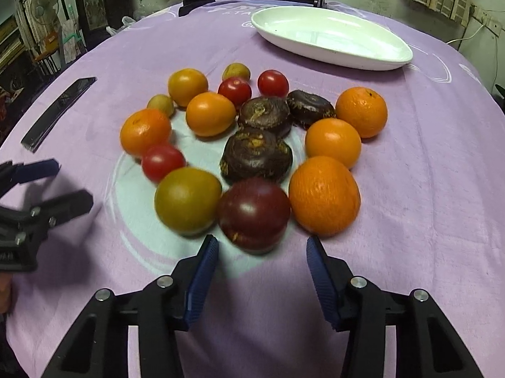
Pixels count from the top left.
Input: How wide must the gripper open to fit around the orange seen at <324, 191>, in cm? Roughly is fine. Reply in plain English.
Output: The width across the orange seen at <324, 191> works out to 4 centimeters.
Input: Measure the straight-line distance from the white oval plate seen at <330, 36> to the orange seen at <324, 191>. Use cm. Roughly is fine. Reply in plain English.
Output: The Euclidean distance from the white oval plate seen at <330, 36> to the orange seen at <324, 191> measures 32 centimeters.
